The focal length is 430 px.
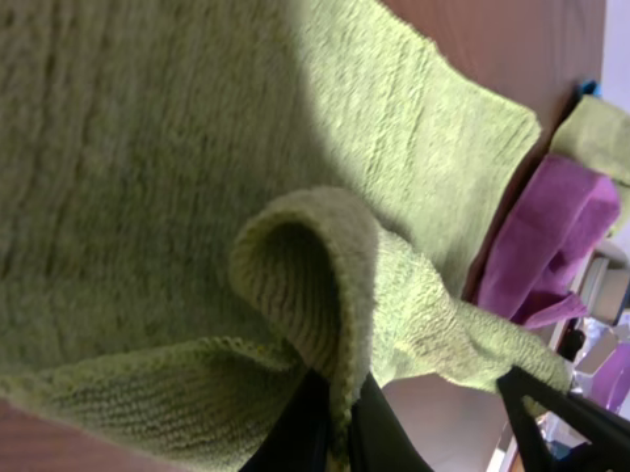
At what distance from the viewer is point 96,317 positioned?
0.333ft

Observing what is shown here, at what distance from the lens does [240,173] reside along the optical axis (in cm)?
12.4

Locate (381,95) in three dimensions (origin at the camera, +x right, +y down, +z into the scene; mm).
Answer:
(26, -54, 163)

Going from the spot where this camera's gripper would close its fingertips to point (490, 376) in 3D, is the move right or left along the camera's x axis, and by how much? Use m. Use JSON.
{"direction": "right", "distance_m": 0.096}

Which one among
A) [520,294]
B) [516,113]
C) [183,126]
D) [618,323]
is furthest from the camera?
[618,323]

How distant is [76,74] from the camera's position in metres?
0.083

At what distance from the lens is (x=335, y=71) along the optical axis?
14.1 cm

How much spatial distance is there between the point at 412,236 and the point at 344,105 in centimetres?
9.4

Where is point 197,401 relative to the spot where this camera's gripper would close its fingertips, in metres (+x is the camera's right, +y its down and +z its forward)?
(-0.031, 0.006, 0.008)

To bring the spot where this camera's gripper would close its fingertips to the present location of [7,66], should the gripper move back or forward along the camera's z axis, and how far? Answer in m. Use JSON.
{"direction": "back", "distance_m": 0.020}

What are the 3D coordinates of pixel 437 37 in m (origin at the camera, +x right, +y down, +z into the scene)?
(0.056, -0.091, 0.192)

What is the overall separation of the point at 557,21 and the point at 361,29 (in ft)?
0.860

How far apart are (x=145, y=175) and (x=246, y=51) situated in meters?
0.042

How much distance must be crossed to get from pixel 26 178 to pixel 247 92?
0.058 metres

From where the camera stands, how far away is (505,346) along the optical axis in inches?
9.14

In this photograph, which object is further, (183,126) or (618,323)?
(618,323)

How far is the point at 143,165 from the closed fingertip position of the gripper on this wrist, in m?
0.067

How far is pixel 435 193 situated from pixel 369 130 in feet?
0.245

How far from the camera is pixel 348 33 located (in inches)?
5.51

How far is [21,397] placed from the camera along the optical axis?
0.089 m

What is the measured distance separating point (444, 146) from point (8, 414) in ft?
0.661

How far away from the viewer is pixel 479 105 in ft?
0.761

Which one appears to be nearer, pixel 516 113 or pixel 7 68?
pixel 7 68

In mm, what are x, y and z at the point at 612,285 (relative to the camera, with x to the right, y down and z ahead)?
(836, 138, 1152)

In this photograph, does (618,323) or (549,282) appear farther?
(618,323)

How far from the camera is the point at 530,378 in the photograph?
230 millimetres

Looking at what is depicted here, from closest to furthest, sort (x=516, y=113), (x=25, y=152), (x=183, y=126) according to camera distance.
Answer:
1. (x=25, y=152)
2. (x=183, y=126)
3. (x=516, y=113)
